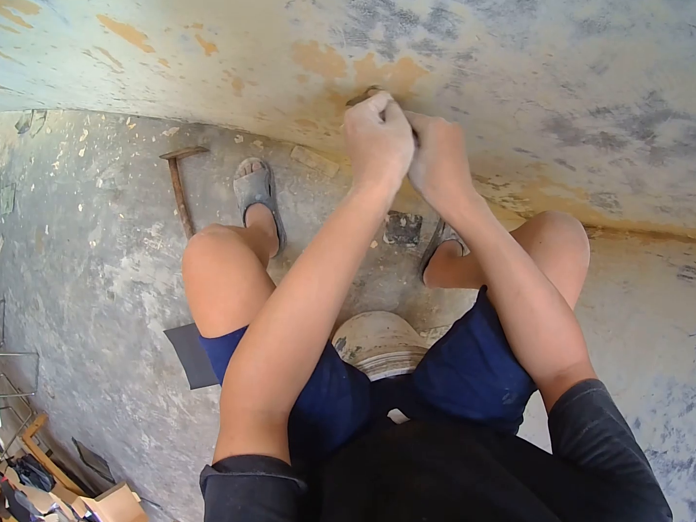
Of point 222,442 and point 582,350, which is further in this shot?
point 582,350

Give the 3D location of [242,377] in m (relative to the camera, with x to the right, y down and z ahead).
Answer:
(-0.097, 0.106, 0.246)

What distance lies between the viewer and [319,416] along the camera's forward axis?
34.2 cm

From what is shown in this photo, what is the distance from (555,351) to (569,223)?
0.17 meters

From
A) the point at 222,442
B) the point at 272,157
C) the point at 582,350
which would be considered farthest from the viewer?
the point at 272,157

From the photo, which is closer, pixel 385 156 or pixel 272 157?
pixel 385 156

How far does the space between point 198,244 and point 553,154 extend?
0.45 meters

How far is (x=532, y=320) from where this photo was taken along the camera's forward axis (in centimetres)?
28.3

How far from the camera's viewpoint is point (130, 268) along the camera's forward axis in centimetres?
80.7

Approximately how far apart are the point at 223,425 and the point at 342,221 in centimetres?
22.3

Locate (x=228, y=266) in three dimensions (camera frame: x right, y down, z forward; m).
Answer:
(-0.118, 0.005, 0.282)

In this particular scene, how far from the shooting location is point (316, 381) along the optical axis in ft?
1.17

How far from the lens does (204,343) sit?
30.7 cm

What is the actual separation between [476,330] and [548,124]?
287mm

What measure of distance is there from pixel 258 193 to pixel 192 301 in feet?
1.57

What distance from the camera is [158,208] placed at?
77.6cm

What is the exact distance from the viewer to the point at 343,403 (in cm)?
37.7

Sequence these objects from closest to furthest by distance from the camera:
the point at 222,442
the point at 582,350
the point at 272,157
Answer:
the point at 222,442, the point at 582,350, the point at 272,157

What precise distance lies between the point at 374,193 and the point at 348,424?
0.29 metres

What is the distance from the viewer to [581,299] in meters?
0.57

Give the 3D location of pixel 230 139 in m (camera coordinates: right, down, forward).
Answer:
(-0.337, -0.343, 0.759)

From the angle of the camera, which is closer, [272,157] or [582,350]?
[582,350]

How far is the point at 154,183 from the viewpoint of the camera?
0.76 m
